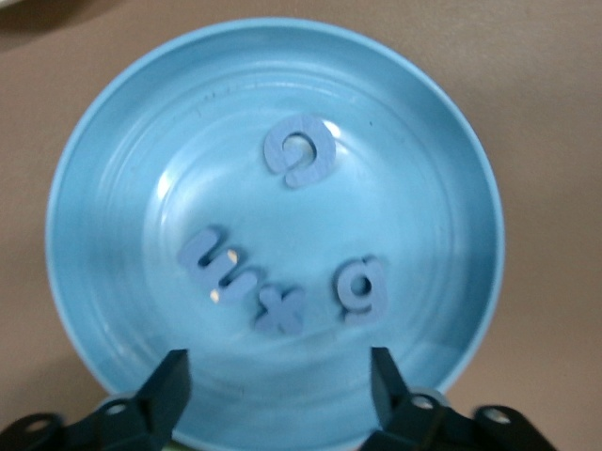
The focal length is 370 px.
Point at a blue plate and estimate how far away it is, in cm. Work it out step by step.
Location: (113, 188)
Opposite edges: (45, 234), (503, 234)
Size in pixels = 503 - 45 = 458 px
Real size ≈ 19.7 cm
Depth = focal length · real size / size in pixels = 370 · 19.7 / 458 = 15.9 cm
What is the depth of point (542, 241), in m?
0.186
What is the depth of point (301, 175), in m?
0.171
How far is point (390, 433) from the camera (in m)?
0.088
